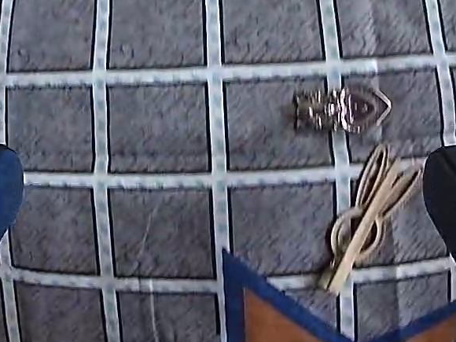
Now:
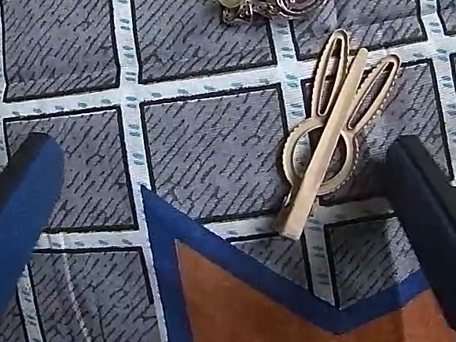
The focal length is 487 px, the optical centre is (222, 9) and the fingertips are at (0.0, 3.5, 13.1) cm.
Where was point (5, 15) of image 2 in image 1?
[111, 100]
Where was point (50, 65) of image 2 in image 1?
[151, 148]
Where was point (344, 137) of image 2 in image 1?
[376, 222]
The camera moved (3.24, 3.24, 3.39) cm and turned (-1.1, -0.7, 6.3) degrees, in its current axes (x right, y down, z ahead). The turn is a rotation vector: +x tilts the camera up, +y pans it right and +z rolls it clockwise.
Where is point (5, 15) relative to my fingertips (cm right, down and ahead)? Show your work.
Match in image 1: (111, 100)
Lens distortion: too large to triangulate
Estimated depth: about 14.2 cm
Right of the camera: about -6.8 cm
Down from the camera: about 0.2 cm
From the fingertips = (right, down, depth) - fingertips = (-6.8, 0.2, 14.2) - (0.0, 3.5, 13.1) = (-6.8, -3.3, 1.1) cm
If I closed now, would that point be between the fingertips? no
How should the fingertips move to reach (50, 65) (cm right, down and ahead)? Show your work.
Match in image 1: (151, 148)
Lens distortion: small
With the camera's turn undone = (151, 148) rotated by (1.1, 0.7, -6.3) degrees = (172, 144)
Disparity in x = 172 - 50 = 122 px
Pixels from centre = 172 - 222 = -50 px
Depth = (focal length * move right - pixels from centre * move ahead) / disparity = (487 * 3.24 - (-50) * 3.39) / 122 = (1577.88 - (-169.5)) / 122 = 1747.38 / 122 = 14.3 cm
Right of the camera: about -5.3 cm
Down from the camera: about 1.7 cm
From the fingertips = (right, down, depth) - fingertips = (-5.3, 1.7, 14.3) - (0.0, 3.5, 13.1) = (-5.3, -1.8, 1.2) cm
If I closed now, would that point be between the fingertips? no
